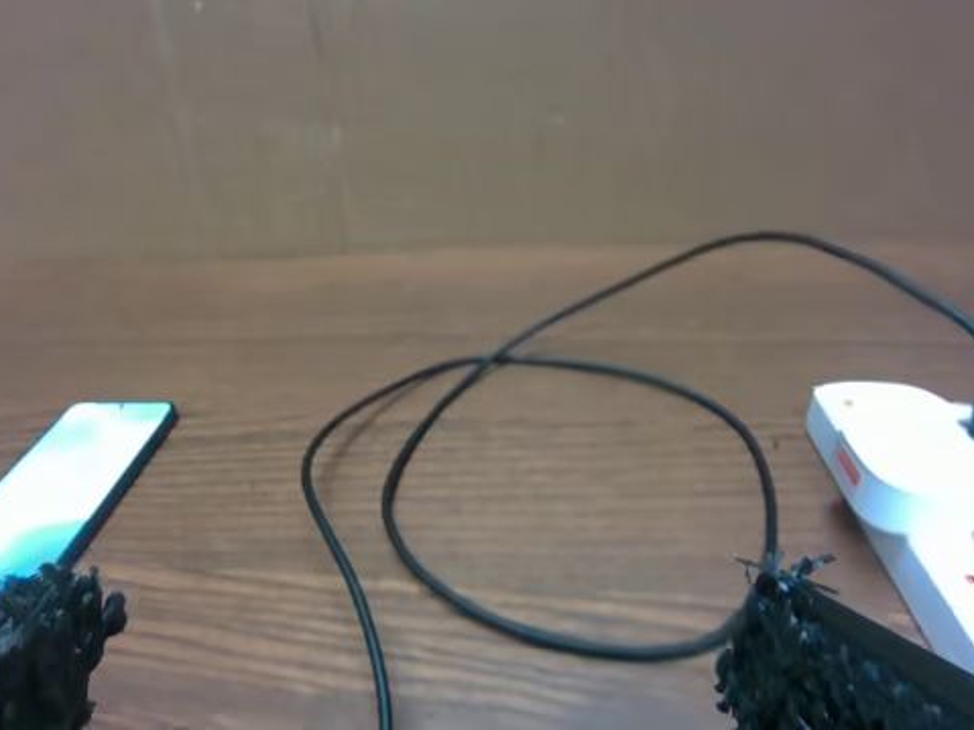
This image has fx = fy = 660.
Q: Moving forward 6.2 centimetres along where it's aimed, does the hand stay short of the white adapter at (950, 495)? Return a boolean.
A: true
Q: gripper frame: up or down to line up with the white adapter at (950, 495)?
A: down
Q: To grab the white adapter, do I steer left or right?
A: right
